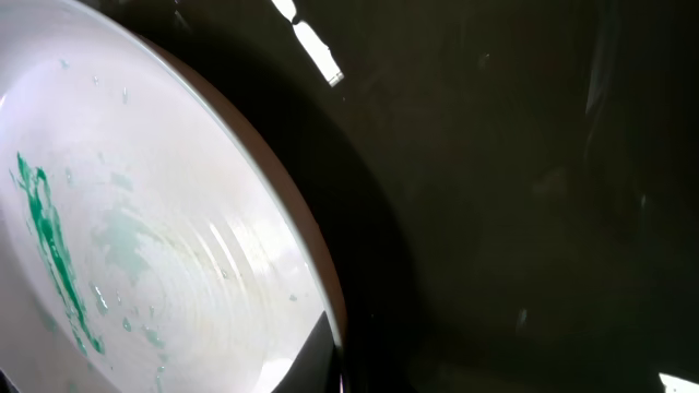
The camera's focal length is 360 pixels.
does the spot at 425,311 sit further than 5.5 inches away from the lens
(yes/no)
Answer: No.
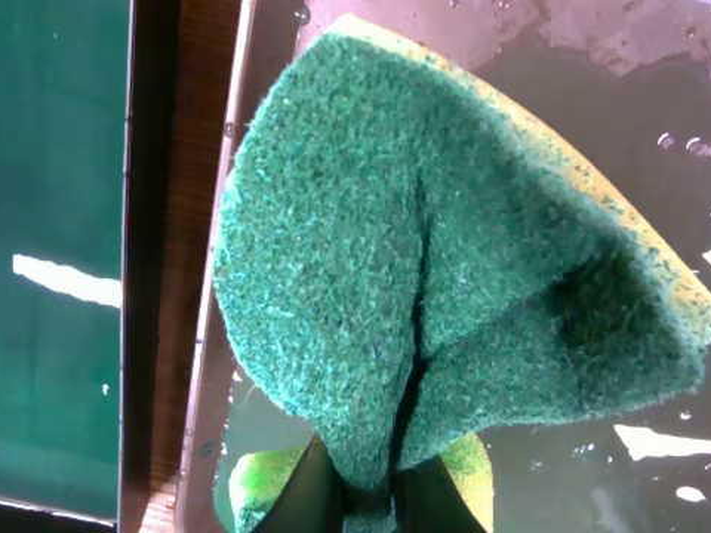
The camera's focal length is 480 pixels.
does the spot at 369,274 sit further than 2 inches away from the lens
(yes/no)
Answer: Yes.
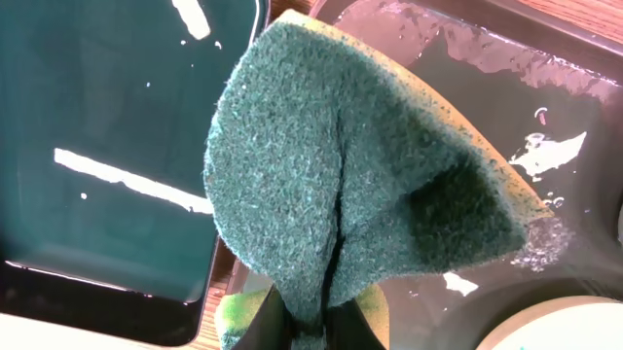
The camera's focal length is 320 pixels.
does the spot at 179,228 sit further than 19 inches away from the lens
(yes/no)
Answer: No.
